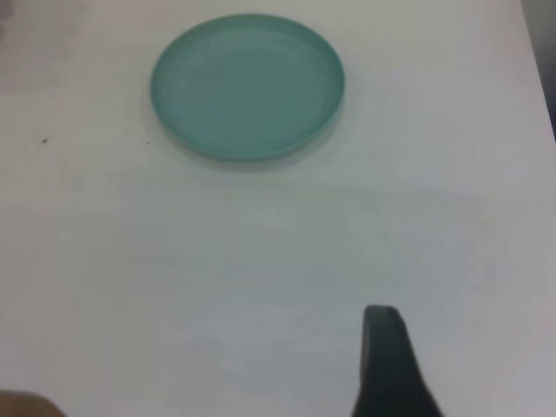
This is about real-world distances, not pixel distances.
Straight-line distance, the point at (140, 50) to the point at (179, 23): 0.061 m.
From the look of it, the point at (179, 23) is 0.631 m from the camera.
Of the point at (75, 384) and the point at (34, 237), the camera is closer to the point at (75, 384).
